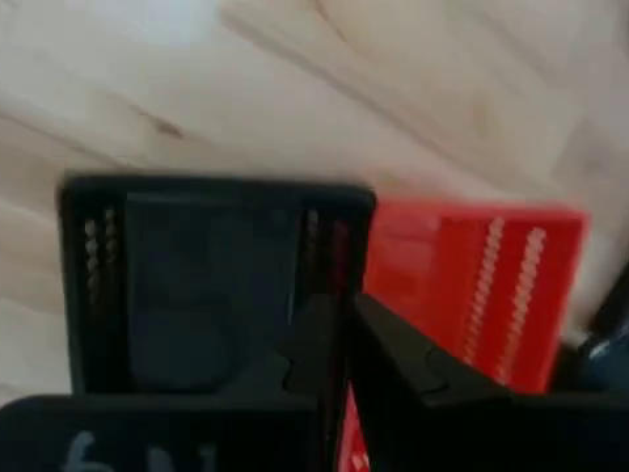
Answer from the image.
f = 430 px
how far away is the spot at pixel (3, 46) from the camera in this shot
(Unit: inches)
6.4
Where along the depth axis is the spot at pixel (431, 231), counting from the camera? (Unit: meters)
0.257
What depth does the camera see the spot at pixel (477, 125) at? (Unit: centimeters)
25.1
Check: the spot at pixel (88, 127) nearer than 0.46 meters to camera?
yep
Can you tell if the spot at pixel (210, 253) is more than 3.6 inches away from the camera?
yep
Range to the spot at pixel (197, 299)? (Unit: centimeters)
21.3
